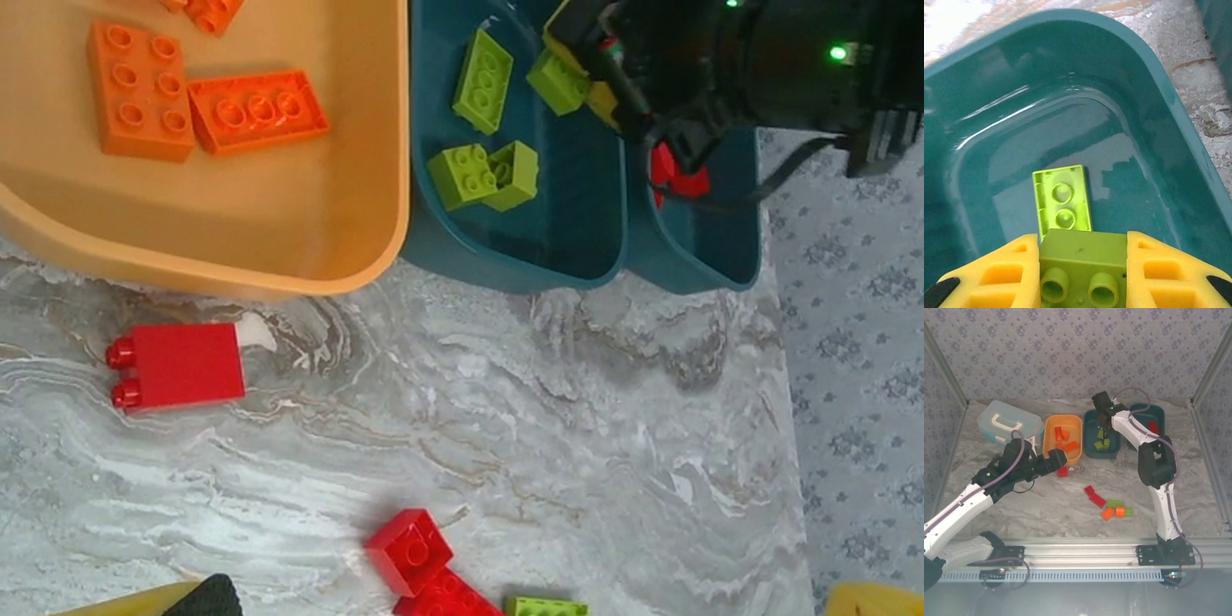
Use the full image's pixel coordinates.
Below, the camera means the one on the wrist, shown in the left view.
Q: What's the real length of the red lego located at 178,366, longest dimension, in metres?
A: It's 0.048 metres long.
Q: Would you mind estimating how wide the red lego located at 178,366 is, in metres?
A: roughly 0.032 metres
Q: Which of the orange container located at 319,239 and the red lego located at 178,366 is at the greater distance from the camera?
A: Looks like the orange container.
